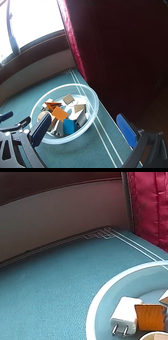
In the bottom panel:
> Distance between the tabletop at (0, 320) and the quilted red curtain at (151, 180) please
Roughly 38.8 cm
> Distance between the surface at (16, 274) and the surface at (65, 295) please
Roughly 16.2 cm
> Distance between the surface at (60, 307) and the surface at (66, 207) please
Roughly 31.4 cm
> Distance between the surface at (126, 309) and the surface at (40, 285) please
Roughly 18.2 cm
> Depth estimate for the tabletop at (0, 320), please.
Roughly 26.2 cm
